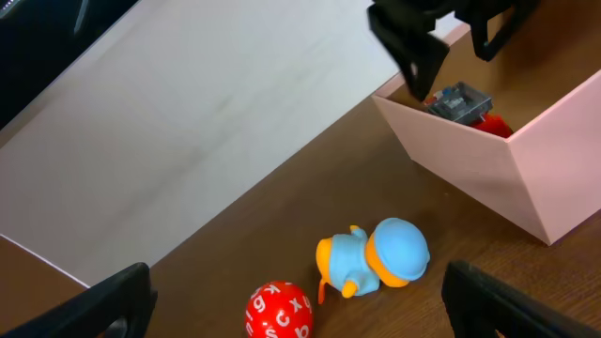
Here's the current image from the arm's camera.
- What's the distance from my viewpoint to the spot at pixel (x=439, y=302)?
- 24.0 centimeters
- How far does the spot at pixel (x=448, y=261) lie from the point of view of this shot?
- 26.1 centimeters
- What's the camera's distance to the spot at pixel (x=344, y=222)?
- 38.4 centimeters
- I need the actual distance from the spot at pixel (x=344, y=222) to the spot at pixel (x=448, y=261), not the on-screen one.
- 14.4 centimeters
